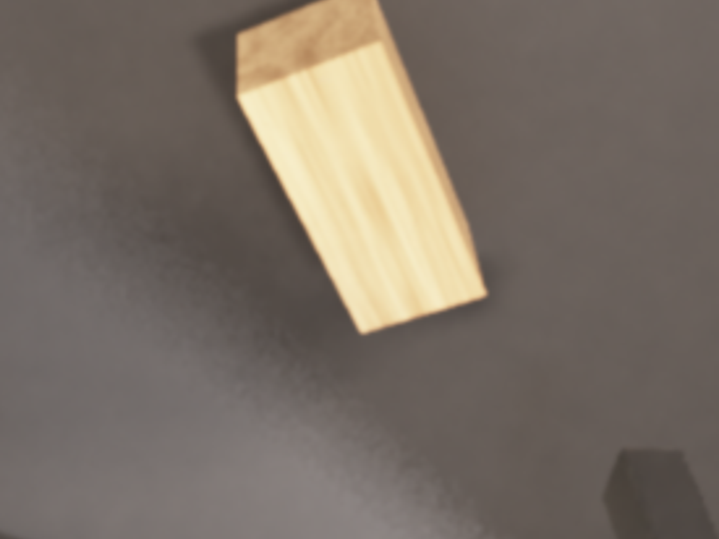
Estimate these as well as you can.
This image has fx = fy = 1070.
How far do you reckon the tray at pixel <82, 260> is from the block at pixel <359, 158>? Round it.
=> 6 centimeters
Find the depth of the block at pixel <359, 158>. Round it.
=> 15 centimeters
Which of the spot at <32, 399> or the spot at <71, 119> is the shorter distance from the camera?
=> the spot at <71, 119>
